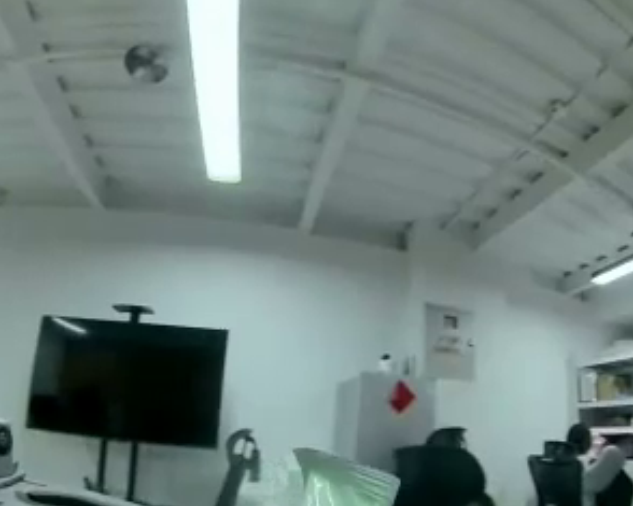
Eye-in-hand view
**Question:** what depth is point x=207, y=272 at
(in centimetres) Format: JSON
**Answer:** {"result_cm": 350.1}

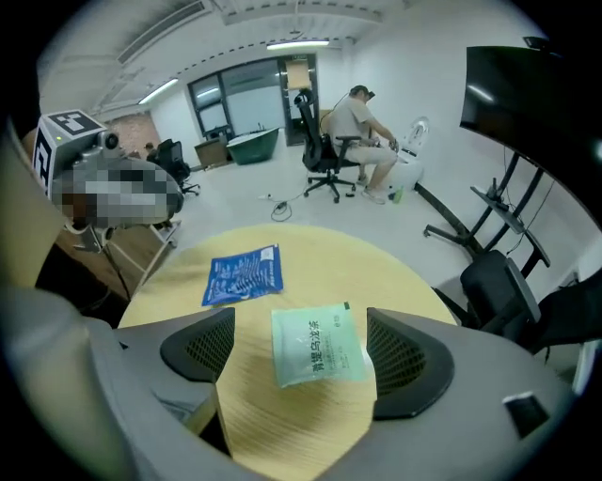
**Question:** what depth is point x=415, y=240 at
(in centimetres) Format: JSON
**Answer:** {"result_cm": 145.7}

